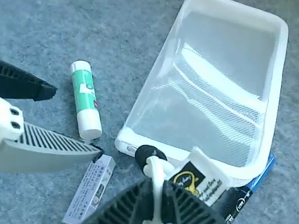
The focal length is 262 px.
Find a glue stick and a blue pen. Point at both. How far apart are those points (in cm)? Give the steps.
Glue stick: pixel (85, 100), depth ≈ 24.5 cm
Blue pen: pixel (253, 184), depth ≈ 22.5 cm
Offset across the image ≈ 16.7 cm
Depth offset = 24.5 - 22.5 = 2.0 cm
Distance = √(offset across the image² + depth offset²) = √(16.7² + 2.0²) = 16.8 cm
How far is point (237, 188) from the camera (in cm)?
22.3
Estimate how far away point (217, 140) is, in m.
0.249
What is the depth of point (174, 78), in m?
0.281
